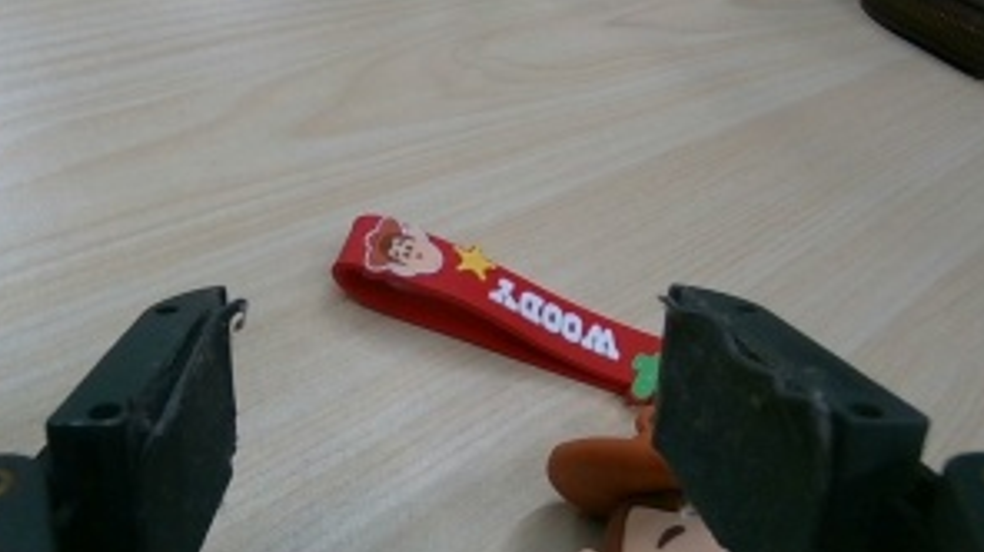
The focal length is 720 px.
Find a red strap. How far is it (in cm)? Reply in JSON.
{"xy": [420, 277], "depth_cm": 15.3}
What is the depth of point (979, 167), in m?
0.268
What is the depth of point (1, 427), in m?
0.128
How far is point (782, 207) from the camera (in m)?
0.223
